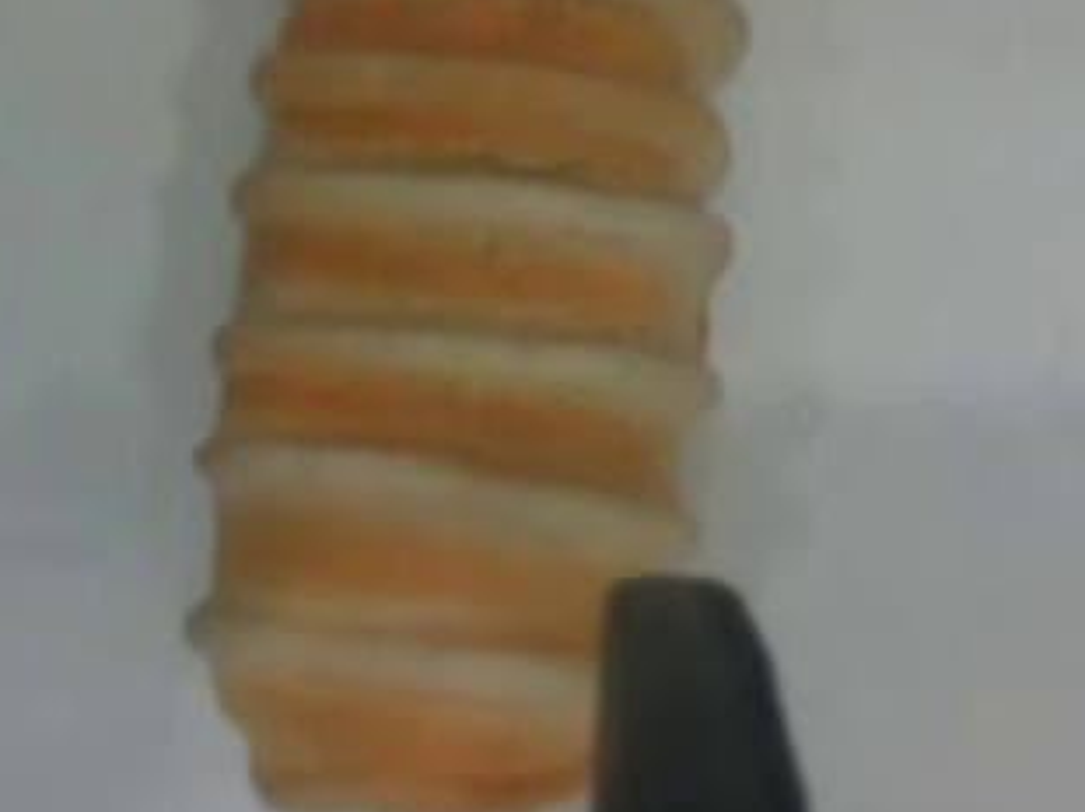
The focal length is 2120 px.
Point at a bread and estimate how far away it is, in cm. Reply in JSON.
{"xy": [463, 351], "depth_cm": 25.5}
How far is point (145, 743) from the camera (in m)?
0.290
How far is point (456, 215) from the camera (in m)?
0.258
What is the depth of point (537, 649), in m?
0.251
